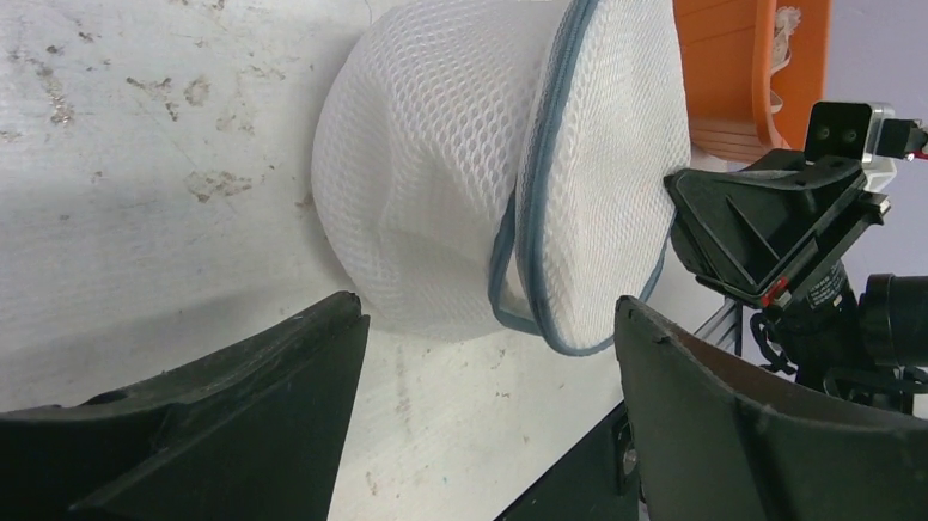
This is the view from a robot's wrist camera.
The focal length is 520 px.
**In a horizontally flipped print of this photo, which half, right or left, should you tell a friend to check for the part of the bin located at (718, 24)?**
left

**Would tapping the bin located at (718, 24) from the right move it closer to the middle of the image?**
yes

